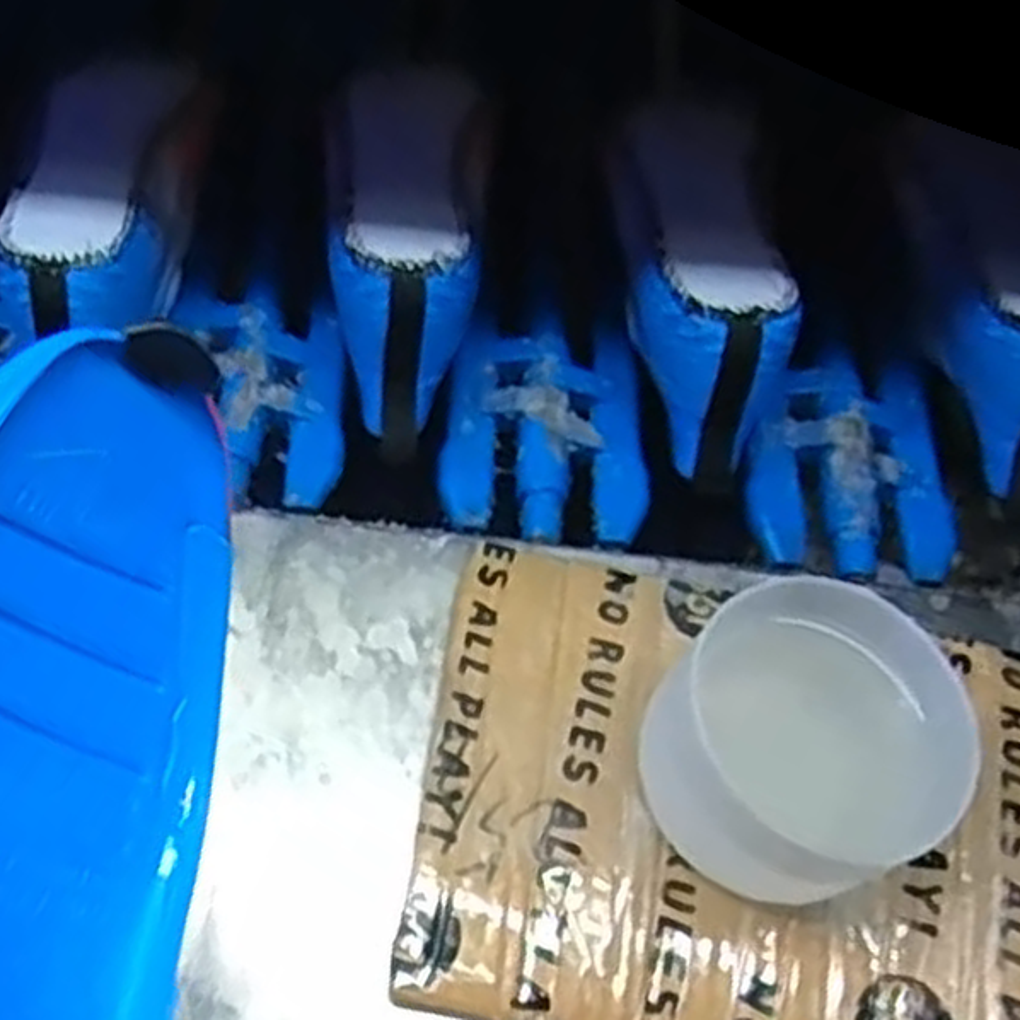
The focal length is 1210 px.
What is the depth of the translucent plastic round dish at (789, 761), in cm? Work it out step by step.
Edges: (637, 739), (981, 742)
Physical span ~ 11.7 cm
Apparent span = sqrt((981 - 637)**2 + (742 - 739)**2) = 344 px
Distance = focal length * physical span / apparent span = 1210 * 11.7 / 344 = 41.2 cm
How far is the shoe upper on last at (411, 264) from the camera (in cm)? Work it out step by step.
Edges: (401, 69), (401, 458)
Physical span ~ 18.3 cm
Apparent span = 458 - 69 = 389 px
Distance = focal length * physical span / apparent span = 1210 * 18.3 / 389 = 56.9 cm
